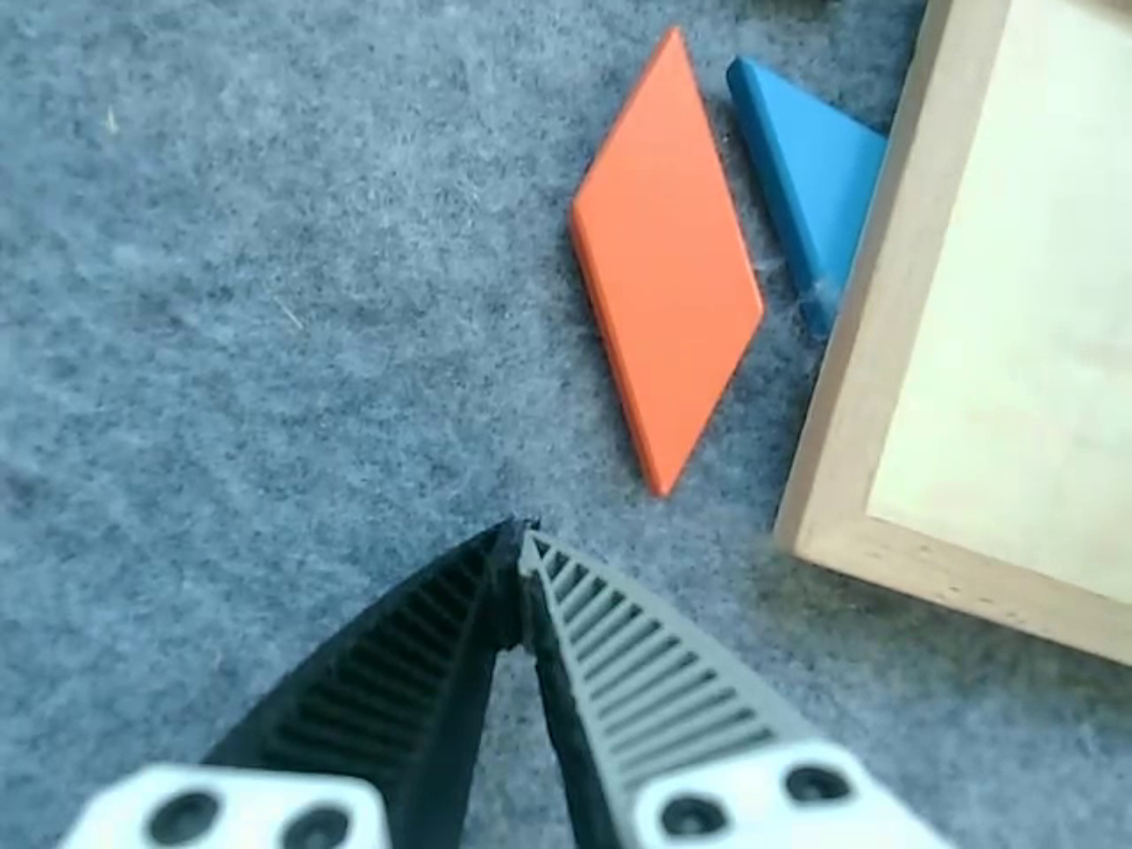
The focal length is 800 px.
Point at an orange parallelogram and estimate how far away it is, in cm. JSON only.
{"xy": [669, 292], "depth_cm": 12.6}
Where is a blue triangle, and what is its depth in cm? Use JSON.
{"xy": [810, 167], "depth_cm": 13.0}
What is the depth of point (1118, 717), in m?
0.141
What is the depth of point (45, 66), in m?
0.126
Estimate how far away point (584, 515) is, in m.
0.132
